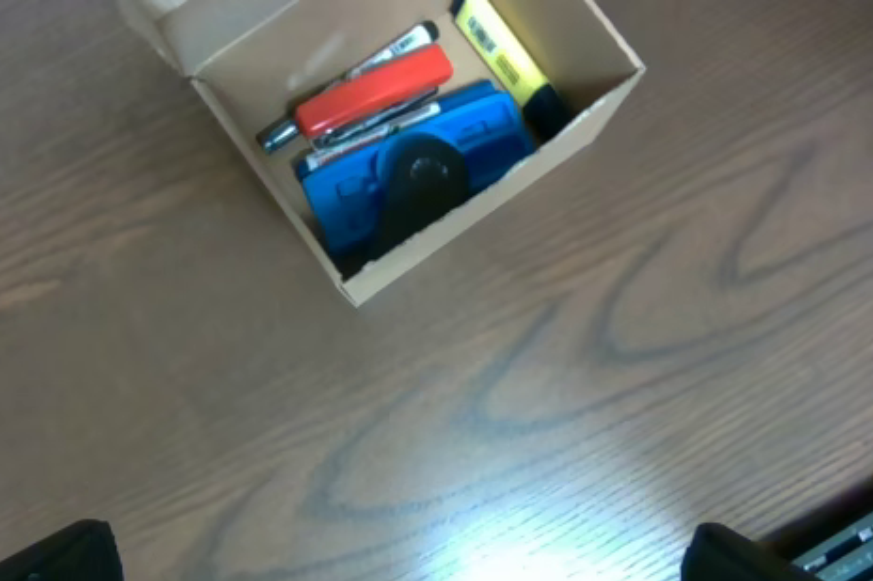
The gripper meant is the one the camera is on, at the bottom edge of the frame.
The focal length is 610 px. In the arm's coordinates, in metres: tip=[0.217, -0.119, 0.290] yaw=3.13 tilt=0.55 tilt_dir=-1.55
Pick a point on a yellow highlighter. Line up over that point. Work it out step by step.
Yellow highlighter: pixel (529, 81)
Going straight down, the gripper lands at: (402, 435)
Error right in the picture ~ 0.079 m
Error up in the picture ~ 0.223 m
Picture right, in the arm's axes = (cos(yaw), sin(yaw)) = (cos(3.13), sin(3.13)) = (-1.000, 0.012)
Picture up, in the arm's axes = (-sin(yaw), cos(yaw)) = (-0.012, -1.000)
Move = error right * picture right + error up * picture up = 0.079 * (-1.000, 0.012) + 0.223 * (-0.012, -1.000) = (-0.082, -0.222) m
New position = tip + move = (0.217, -0.119) + (-0.082, -0.222) = (0.135, -0.341) m
Distance to move = sqrt((-0.082)**2 + (-0.222)**2) = 0.237 m
Lined up to begin with (within 0.02 m)? 0.237 >= 0.02, so no
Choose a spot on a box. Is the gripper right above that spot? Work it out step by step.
Box: pixel (258, 49)
Going straight down, the gripper lands at: (402, 435)
Error right in the picture ~ -0.076 m
Error up in the picture ~ 0.207 m
Picture right, in the arm's axes = (cos(yaw), sin(yaw)) = (cos(3.13), sin(3.13)) = (-1.000, 0.012)
Picture up, in the arm's axes = (-sin(yaw), cos(yaw)) = (-0.012, -1.000)
Move = error right * picture right + error up * picture up = -0.076 * (-1.000, 0.012) + 0.207 * (-0.012, -1.000) = (0.074, -0.208) m
New position = tip + move = (0.217, -0.119) + (0.074, -0.208) = (0.291, -0.327) m
Distance to move = sqrt(0.074**2 + (-0.208)**2) = 0.221 m
Lined up (within 0.02 m)? 0.221 >= 0.02, so no
